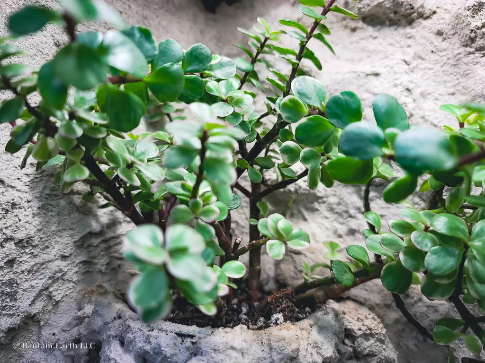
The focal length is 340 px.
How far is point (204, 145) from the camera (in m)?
0.108
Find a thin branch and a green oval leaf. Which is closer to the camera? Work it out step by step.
Thin branch: at (87, 163), depth ≈ 13.6 cm
Green oval leaf: at (423, 155), depth ≈ 9.8 cm
Comparison: 9.8 < 13.6
Closer: green oval leaf
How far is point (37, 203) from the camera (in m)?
0.196
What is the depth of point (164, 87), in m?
0.126
